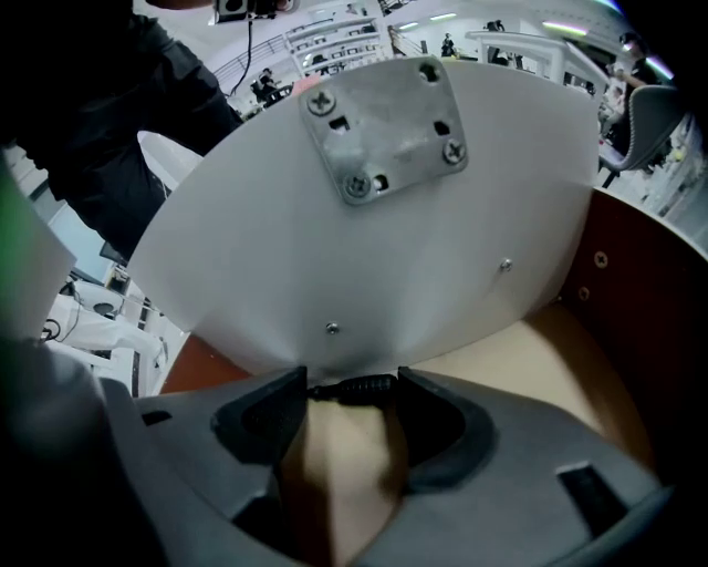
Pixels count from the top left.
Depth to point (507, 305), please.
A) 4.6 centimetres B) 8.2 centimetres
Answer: B)
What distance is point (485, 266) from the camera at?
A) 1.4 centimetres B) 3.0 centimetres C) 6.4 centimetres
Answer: C)
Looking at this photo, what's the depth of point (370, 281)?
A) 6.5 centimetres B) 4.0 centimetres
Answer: A)
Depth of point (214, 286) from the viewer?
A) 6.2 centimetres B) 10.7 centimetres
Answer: A)
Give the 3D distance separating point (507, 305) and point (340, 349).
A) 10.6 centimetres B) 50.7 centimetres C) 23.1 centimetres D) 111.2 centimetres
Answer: A)
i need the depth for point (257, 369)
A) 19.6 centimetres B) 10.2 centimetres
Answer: B)
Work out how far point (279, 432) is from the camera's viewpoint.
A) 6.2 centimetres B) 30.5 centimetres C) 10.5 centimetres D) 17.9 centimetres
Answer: A)
